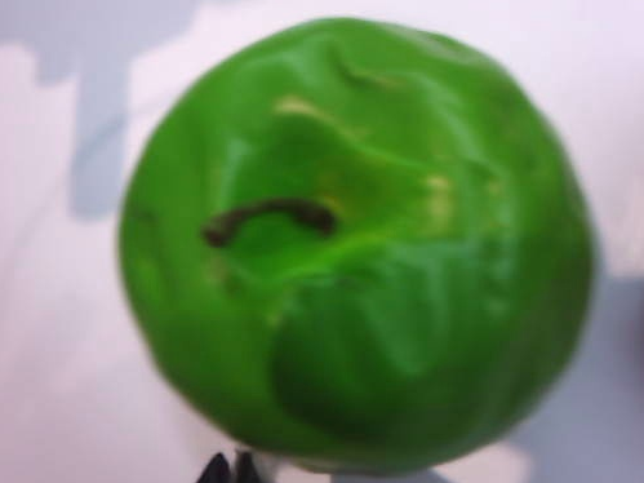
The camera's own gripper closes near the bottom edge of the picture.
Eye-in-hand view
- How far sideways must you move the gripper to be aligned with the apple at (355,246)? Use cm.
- 1.7 cm to the right
